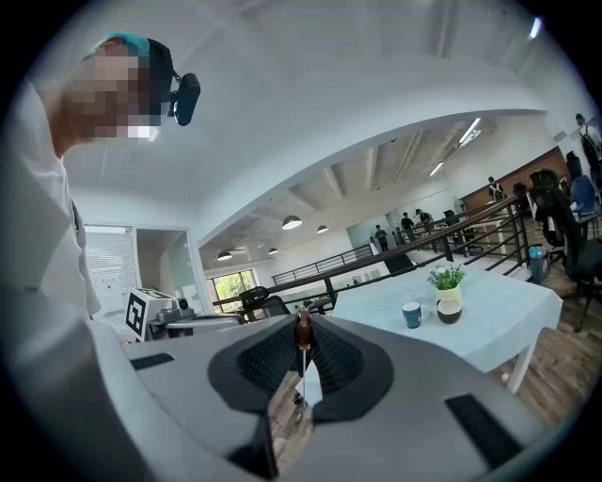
i need the depth for the blue cup at <411, 314>
That's 0.4 m.
1 m — is the spot at pixel <209, 235> closer than that to the camera?
No.
does the camera sit more than 0.048 m from the small spoon at <303, 335>
Yes.
Looking at this photo, is the spot at pixel <203, 222> farther from the camera than the spot at pixel <309, 193>?
No.
Quick one: depth of the spot at pixel <243, 192>?
1.9 m or so.
Check if the spot at pixel <292, 184> is closer to camera than the spot at pixel <316, 224>.
Yes.
Tell me how far it is between the blue cup at <411, 314> and the small spoon at <303, 335>.
It's about 0.6 m.
